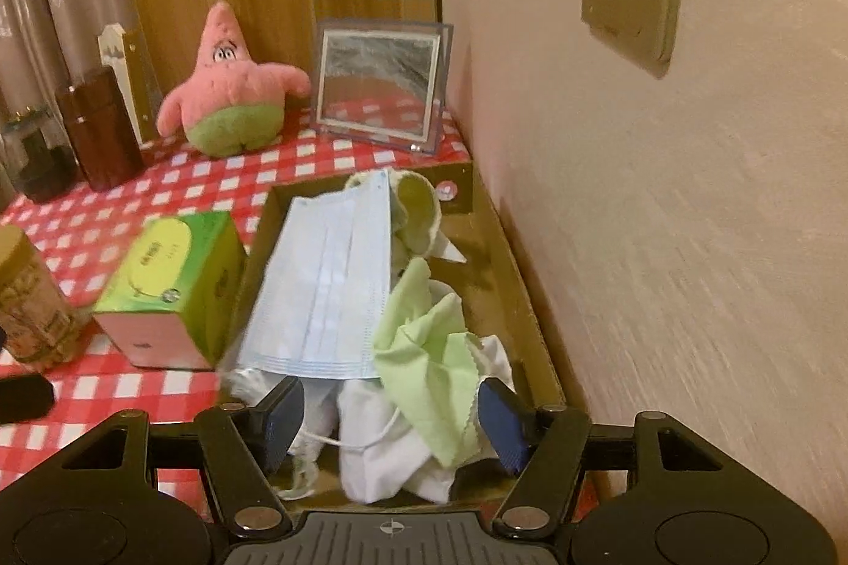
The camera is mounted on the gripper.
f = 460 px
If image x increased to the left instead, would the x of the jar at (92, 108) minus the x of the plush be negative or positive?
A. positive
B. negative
A
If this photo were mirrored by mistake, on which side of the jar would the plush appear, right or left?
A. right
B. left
B
